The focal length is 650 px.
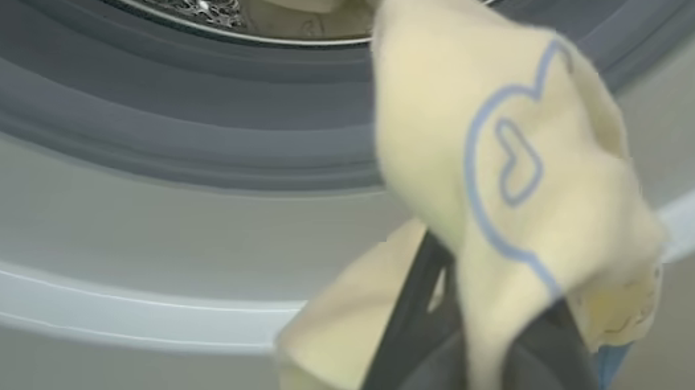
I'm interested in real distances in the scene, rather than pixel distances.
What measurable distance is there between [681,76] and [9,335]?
24.9cm

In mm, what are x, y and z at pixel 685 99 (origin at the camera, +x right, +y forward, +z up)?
(98, 173, 27)

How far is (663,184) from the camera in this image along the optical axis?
196 millimetres

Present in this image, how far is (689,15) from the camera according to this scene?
0.153 meters

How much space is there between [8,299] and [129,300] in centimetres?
4.0

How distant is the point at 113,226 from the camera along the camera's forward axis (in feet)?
0.784

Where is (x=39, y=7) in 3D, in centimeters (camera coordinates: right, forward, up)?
(-10.3, 23.6, 6.4)

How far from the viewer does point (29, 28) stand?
22.3cm

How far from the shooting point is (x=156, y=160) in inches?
8.71

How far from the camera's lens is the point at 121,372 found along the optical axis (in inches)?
10.94

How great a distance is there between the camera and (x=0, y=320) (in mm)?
257

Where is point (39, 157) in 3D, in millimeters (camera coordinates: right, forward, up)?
(-95, 222, 12)

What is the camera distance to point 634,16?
0.156m

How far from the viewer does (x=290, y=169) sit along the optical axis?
0.720 feet
